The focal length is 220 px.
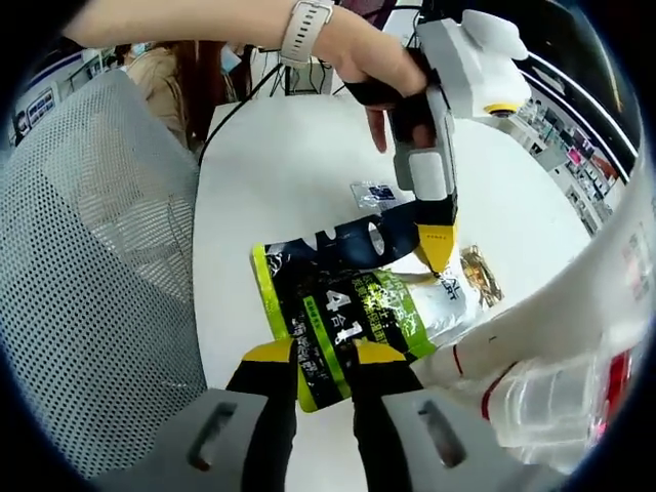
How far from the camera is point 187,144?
0.38 m

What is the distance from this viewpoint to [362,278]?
0.15 metres

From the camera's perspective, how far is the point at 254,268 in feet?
0.48

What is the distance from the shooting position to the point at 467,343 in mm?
88

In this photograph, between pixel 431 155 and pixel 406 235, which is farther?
pixel 406 235

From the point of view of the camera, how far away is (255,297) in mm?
135

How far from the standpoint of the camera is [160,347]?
10.4cm

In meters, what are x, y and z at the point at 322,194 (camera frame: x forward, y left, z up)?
(0.196, 0.003, 0.048)

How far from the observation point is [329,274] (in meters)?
0.15

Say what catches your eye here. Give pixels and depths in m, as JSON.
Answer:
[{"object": "green-and-black sachet", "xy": [343, 318], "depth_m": 0.130}]

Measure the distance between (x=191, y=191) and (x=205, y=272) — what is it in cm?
10.9

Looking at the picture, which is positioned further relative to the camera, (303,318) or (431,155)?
(303,318)

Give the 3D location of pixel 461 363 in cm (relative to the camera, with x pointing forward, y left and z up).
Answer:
(8.5, -7.2, -6.2)

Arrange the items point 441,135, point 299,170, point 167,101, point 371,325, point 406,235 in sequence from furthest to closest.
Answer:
point 167,101
point 299,170
point 406,235
point 371,325
point 441,135

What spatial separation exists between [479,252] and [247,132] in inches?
12.54

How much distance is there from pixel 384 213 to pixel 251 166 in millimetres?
146

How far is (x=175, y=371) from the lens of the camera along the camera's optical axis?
10.1 centimetres

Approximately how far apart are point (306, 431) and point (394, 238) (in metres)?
0.15
